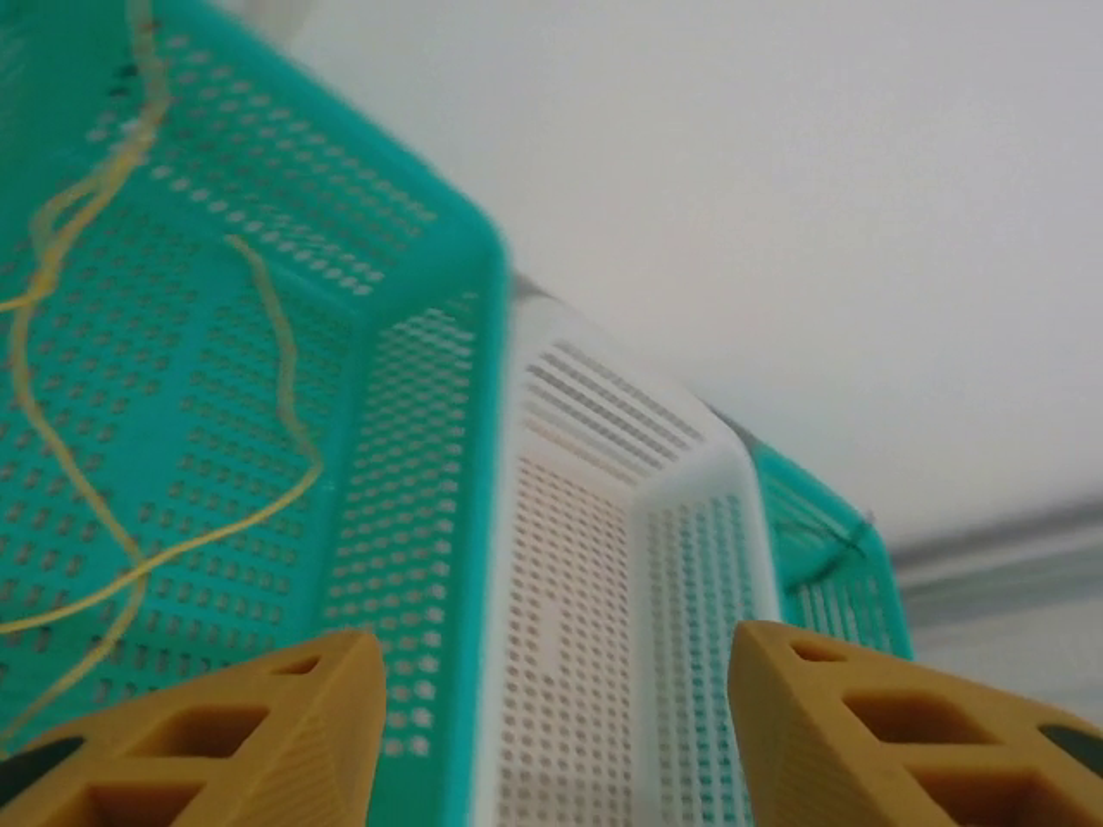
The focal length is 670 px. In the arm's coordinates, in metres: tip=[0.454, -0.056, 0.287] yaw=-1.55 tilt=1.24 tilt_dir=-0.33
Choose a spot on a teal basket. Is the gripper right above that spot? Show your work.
Teal basket: pixel (150, 340)
Going straight down, the gripper lands at: (40, 802)
Gap right in the image: about -0.034 m (measured parallel to the ground, though from here the point appears right of the landing spot)
Gap up in the image: about 0.198 m
Image right, in the arm's axes = (cos(yaw), sin(yaw)) = (cos(-1.55), sin(-1.55)) = (0.021, -1.000)
Image up, in the arm's axes = (-sin(yaw), cos(yaw)) = (1.000, 0.021)
Move = gap right * image right + gap up * image up = -0.034 * (0.021, -1.000) + 0.198 * (1.000, 0.021) = (0.197, 0.038) m
New position = tip + move = (0.454, -0.056) + (0.197, 0.038) = (0.651, -0.018) m
Distance to move = sqrt(0.197^2 + 0.038^2) = 0.201 m
Lined up (within 0.02 m)? 0.201 >= 0.02, so no
